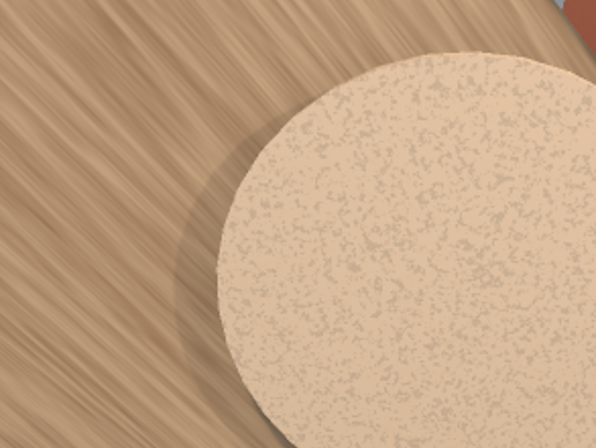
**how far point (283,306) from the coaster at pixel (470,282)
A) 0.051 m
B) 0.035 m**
B)

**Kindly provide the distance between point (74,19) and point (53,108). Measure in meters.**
0.016 m

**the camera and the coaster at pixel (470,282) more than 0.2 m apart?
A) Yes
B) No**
B)

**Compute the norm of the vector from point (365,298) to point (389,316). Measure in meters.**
0.006 m

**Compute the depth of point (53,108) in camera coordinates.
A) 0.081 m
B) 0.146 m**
B)

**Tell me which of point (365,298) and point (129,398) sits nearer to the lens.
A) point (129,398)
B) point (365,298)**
B)

